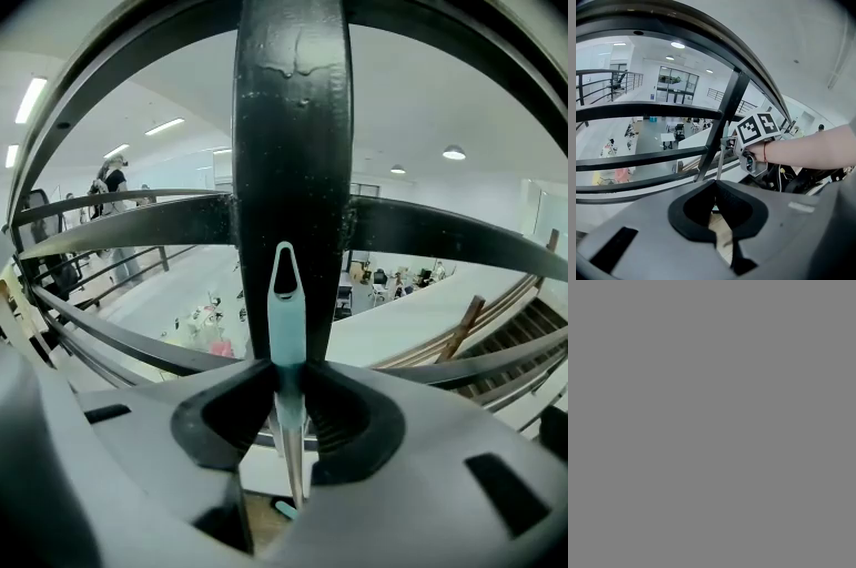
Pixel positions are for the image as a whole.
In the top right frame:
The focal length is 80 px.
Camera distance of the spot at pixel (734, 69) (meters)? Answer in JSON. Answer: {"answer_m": 0.211}
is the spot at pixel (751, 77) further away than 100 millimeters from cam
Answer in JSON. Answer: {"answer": true}
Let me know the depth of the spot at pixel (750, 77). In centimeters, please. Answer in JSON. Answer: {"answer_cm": 23.8}
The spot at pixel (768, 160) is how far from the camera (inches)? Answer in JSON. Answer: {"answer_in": 7.4}
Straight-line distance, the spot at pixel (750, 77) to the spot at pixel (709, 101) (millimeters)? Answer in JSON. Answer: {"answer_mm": 6680}
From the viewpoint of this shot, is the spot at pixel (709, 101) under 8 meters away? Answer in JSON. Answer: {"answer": true}
